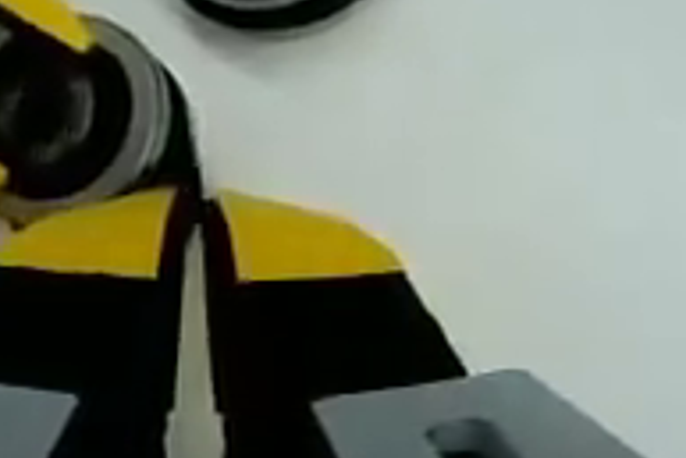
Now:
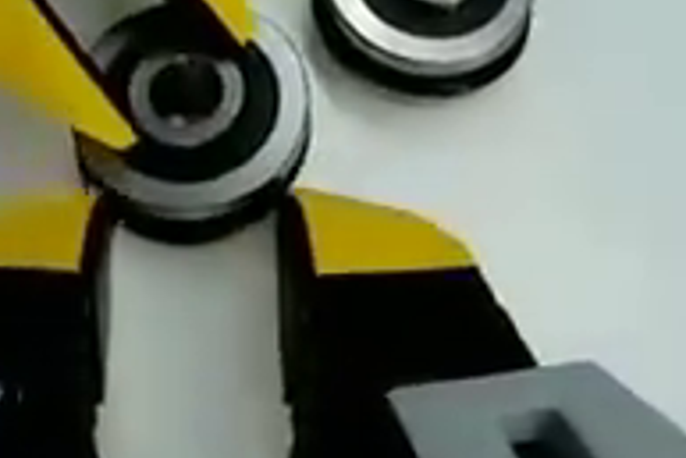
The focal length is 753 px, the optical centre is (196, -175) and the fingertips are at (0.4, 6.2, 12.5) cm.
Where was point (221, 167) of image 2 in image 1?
[91, 173]
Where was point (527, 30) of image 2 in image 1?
out of view
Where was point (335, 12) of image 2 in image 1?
out of view
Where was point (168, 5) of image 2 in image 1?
[15, 36]
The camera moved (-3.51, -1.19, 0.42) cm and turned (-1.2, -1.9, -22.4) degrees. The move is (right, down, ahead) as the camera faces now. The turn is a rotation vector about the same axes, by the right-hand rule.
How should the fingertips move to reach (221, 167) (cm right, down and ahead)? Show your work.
Same point in image 1: (91, 173)
Lens distortion: too large to triangulate
Depth by eye: about 11.5 cm
Right of the camera: about 0.4 cm
Down from the camera: about 5.6 cm
Offset = (right, down, depth) - fingertips = (0.4, 5.6, 11.5) - (0.4, 6.2, 12.5) = (0.0, -0.6, -1.0) cm
Between the fingers? yes
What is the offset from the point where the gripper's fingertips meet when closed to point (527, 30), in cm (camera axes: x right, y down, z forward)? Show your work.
Same point in image 1: out of view, so can't triangulate
Depth by eye: about 13.4 cm
Right of the camera: about 6.5 cm
Down from the camera: about 4.0 cm
Offset = (right, down, depth) - fingertips = (6.5, 4.0, 13.4) - (0.4, 6.2, 12.5) = (6.1, -2.2, 0.9) cm
Between the fingers? no
